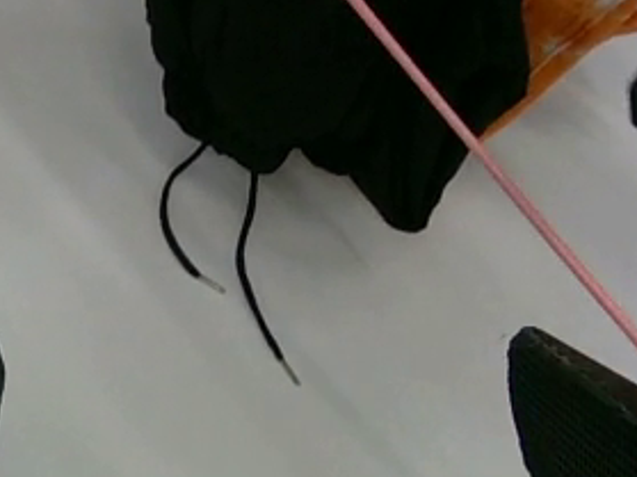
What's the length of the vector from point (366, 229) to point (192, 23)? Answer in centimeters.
20.9

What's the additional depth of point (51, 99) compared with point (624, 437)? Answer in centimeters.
56.3

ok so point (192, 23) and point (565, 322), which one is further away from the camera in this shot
point (565, 322)

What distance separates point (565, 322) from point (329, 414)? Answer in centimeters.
18.6

